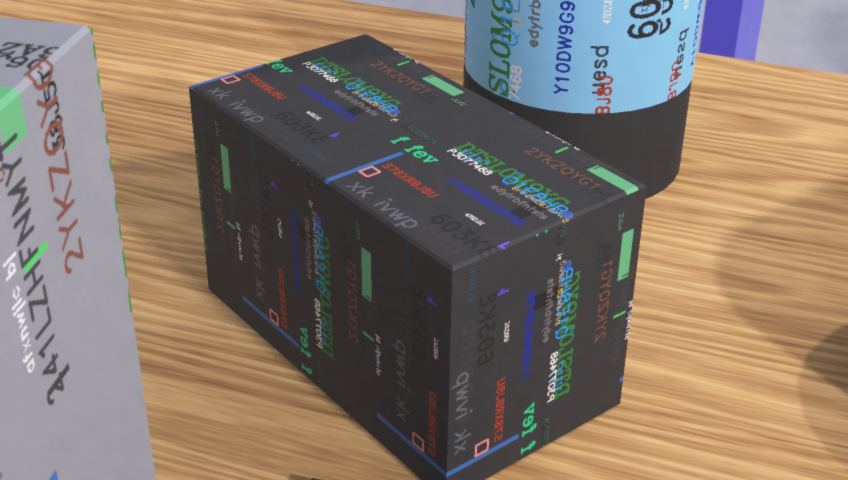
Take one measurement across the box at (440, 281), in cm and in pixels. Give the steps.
Physical size ≈ 14.8 cm
Opposite edges: (195, 149), (622, 380)
Apparent size = √((622 − 195)² + (380 − 149)²) = 485 px
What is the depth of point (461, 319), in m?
0.307
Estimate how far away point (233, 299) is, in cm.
40.6
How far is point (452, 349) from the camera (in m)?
0.310
